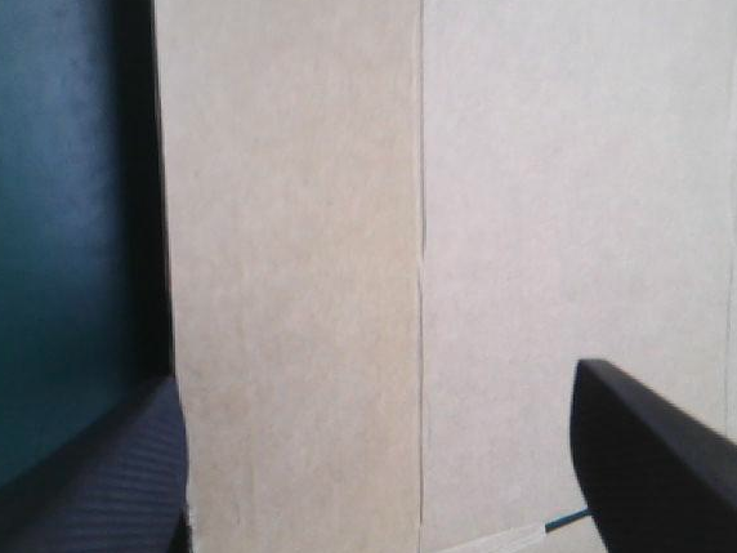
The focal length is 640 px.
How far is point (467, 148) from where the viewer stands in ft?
0.740

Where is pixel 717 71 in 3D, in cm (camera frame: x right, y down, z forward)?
(15.6, -9.2, 28.4)

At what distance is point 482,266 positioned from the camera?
23.7 centimetres

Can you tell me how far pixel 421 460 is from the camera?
235 millimetres

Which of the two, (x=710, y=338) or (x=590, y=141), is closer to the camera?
(x=590, y=141)

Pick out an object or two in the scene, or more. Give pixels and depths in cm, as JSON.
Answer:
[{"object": "board", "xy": [504, 164], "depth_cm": 23.5}]

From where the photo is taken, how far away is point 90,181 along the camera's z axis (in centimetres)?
16.9

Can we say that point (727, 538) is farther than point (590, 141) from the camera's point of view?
No

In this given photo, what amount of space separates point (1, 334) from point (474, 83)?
6.52 inches

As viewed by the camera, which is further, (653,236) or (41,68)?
(653,236)

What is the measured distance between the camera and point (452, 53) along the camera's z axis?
0.217 m

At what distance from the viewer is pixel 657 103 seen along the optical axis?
26.8cm

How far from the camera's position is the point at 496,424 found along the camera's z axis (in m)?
0.250

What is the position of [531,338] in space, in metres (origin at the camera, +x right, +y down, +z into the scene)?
(0.064, 0.024, 0.253)

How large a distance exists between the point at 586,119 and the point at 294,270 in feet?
0.442

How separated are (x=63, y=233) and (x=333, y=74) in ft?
0.299

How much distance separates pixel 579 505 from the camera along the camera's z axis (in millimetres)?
278

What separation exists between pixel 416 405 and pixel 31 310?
0.420 ft
